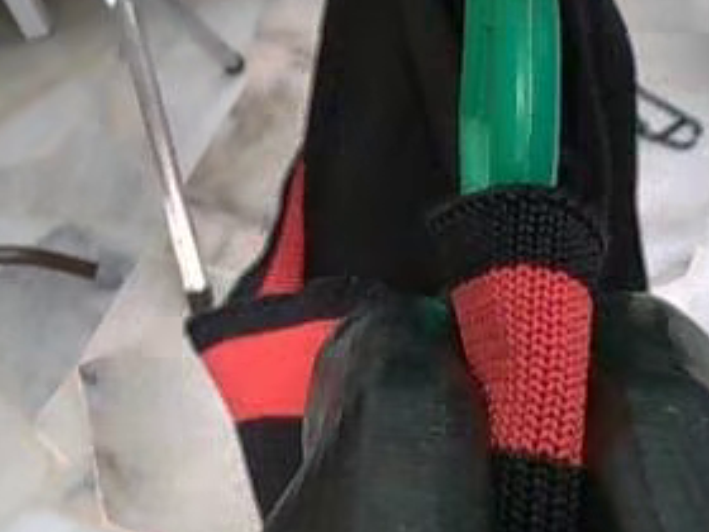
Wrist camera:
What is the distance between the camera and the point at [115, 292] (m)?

roughly 1.156 metres

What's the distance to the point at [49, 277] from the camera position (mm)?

roughly 1195 millimetres

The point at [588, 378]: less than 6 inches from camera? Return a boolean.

true

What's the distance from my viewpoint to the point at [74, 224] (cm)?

roughly 125.2 centimetres

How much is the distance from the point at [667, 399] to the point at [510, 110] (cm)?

roughly 3.3 centimetres

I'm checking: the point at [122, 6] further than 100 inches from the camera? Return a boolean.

false

